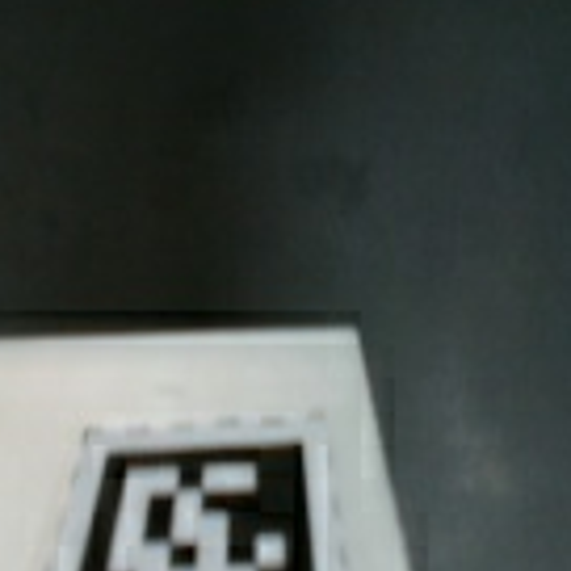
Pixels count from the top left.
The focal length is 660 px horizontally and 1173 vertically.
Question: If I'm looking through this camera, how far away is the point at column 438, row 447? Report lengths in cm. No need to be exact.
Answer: around 14 centimeters

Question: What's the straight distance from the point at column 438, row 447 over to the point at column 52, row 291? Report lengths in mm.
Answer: around 82 millimeters

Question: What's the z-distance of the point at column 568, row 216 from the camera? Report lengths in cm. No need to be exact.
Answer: around 13 centimeters

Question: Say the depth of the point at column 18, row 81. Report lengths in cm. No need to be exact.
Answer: around 12 centimeters

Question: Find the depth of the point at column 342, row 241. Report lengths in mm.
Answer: around 132 millimeters

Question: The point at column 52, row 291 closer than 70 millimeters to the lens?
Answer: no

